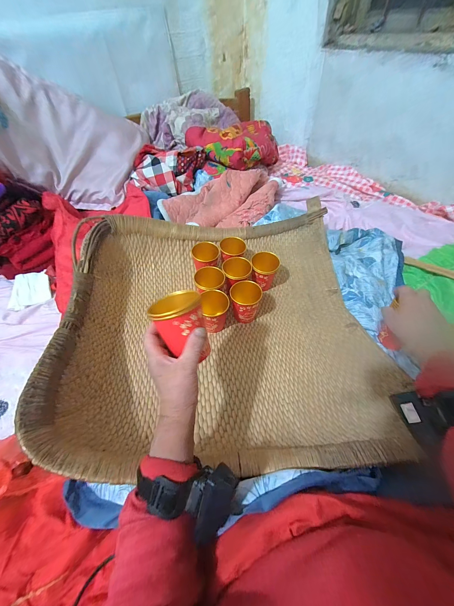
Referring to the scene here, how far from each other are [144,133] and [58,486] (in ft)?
4.219

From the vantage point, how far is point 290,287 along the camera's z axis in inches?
24.63

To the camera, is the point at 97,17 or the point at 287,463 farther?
the point at 97,17

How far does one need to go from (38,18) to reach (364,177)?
1371 mm

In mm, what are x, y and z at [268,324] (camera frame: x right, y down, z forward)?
(103, 52, 559)

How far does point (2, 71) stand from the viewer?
30.29 inches

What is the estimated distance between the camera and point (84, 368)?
1.362 ft

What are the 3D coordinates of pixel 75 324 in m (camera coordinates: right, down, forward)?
(-0.279, 0.040, 0.420)

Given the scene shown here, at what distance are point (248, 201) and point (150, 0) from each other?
964 millimetres

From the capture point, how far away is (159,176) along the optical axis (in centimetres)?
90.6

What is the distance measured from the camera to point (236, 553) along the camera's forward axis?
0.252 meters

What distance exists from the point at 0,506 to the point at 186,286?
51.4 centimetres

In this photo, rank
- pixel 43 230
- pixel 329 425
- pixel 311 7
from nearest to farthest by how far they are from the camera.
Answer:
pixel 329 425, pixel 43 230, pixel 311 7

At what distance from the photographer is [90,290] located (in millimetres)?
482

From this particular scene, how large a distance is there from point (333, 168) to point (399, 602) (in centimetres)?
137.5

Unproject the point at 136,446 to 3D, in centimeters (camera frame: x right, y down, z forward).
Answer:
(-14.1, 22.2, 35.4)

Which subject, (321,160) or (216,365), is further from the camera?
(321,160)

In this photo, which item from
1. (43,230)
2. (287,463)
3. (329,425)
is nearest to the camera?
(287,463)

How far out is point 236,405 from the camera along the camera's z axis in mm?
442

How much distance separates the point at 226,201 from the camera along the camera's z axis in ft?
2.836

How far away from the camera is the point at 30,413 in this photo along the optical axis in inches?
11.32

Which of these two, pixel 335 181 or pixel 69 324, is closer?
pixel 69 324

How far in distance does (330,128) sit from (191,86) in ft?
2.455
